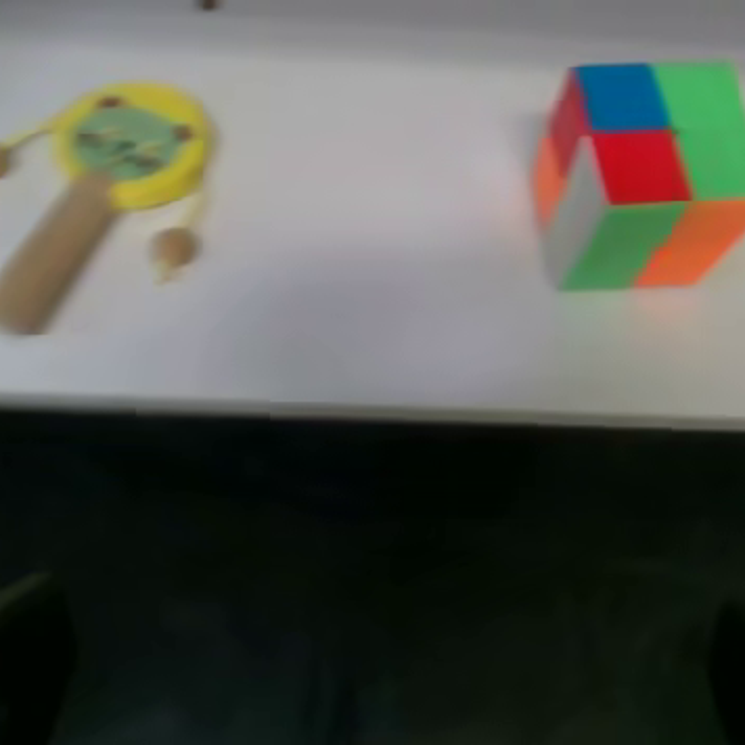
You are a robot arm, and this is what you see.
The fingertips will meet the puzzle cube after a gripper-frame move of 6.8cm right, 3.3cm up and 12.6cm forward.
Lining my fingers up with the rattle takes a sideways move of 9.6cm left.
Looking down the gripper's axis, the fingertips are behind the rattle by 17.5cm.
